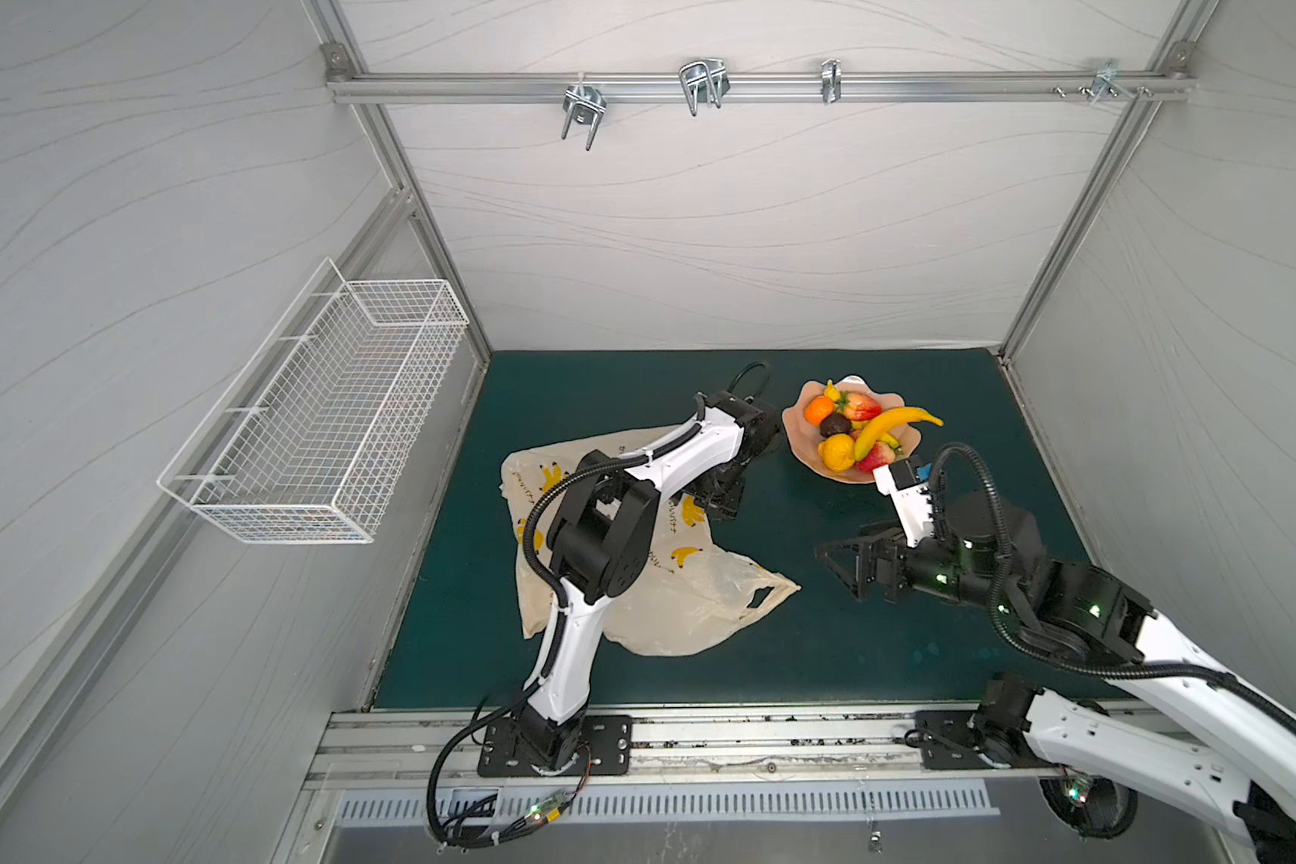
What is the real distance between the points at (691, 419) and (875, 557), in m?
0.265
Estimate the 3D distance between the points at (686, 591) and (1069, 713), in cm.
51.0
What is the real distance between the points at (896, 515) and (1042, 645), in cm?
17.3
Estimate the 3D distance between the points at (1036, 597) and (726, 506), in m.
0.451
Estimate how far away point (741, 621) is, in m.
0.840
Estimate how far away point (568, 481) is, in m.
0.515
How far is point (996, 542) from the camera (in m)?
0.465
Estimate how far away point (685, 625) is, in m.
0.840
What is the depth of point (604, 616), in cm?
61.3
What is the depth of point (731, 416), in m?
0.700
